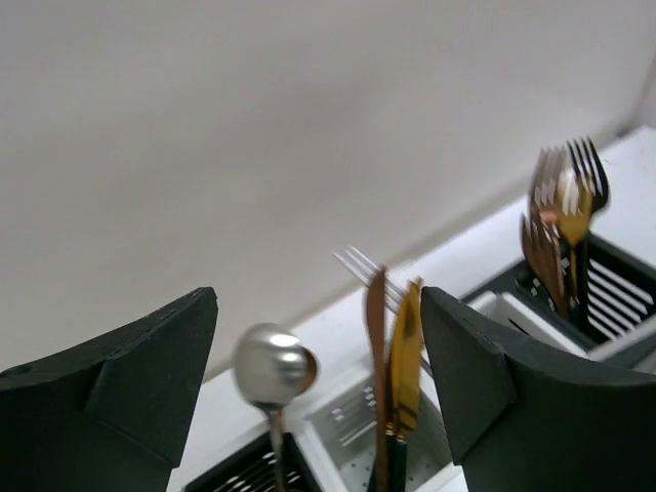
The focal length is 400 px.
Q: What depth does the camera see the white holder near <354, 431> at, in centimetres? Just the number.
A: 31.5
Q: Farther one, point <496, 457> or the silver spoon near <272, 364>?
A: silver spoon near <272, 364>
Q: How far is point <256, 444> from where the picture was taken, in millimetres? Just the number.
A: 259
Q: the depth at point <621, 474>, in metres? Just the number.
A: 0.052
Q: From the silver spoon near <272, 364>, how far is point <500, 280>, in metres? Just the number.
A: 0.190
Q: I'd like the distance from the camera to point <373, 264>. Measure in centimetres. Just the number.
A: 48.7
